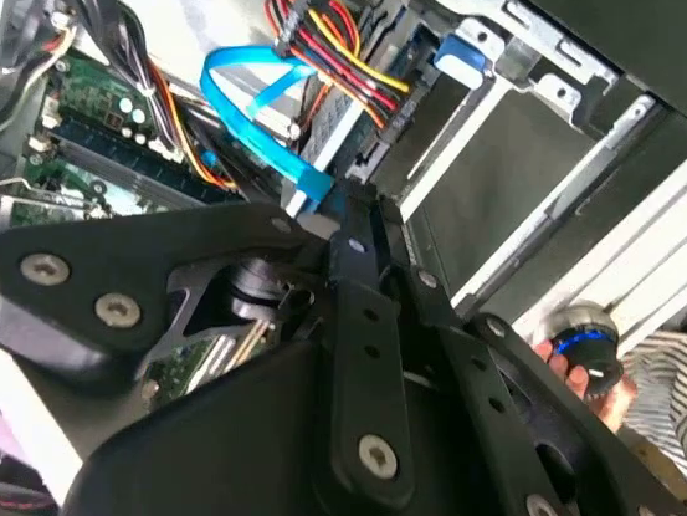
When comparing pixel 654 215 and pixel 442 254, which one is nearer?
pixel 442 254

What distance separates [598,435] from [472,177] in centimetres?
21.3

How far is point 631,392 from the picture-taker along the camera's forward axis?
1.456 ft

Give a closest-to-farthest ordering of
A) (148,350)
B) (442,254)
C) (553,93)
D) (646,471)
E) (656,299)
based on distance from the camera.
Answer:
(148,350)
(646,471)
(553,93)
(442,254)
(656,299)

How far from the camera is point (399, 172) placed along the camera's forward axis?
0.636ft

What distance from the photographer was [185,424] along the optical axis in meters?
0.06

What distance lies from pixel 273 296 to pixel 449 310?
0.04 metres

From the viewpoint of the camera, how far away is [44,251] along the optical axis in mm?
72

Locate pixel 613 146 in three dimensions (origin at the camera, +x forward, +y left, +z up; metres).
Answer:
(0.174, -0.095, 0.039)

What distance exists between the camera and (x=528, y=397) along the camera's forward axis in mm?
106

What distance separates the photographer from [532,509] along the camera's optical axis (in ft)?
0.22

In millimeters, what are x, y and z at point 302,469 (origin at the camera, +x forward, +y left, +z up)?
(66, 5, -28)

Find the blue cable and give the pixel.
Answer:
[249,133]

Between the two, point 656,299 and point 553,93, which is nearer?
point 553,93

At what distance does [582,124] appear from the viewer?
17.0 cm

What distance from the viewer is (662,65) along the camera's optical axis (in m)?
0.15

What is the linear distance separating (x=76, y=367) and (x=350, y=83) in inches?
5.33

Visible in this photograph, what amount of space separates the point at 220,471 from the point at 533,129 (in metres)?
0.24
